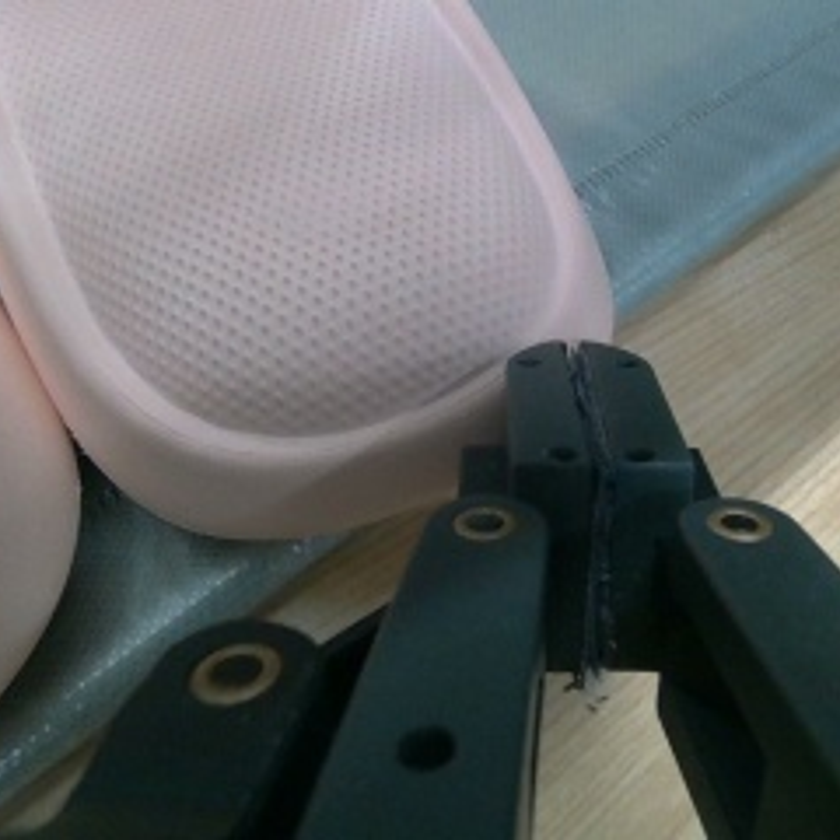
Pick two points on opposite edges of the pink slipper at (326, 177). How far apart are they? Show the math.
True span ≈ 8.6 cm
Opposite edges: (11, 316), (521, 92)
Span in the image = √((521 - 11)² + (316 - 92)²) = 557 px
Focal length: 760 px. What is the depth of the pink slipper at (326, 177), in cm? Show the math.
Distance = focal length × true span / span in the image = 760 × 8.6 / 557 = 11.7 cm
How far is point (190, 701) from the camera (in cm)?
5.7
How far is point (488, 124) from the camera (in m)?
0.124
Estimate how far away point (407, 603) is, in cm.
6.5
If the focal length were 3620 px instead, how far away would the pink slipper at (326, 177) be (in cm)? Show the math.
Distance = focal length × true span / span in the image = 3620 × 8.6 / 557 = 55.9 cm
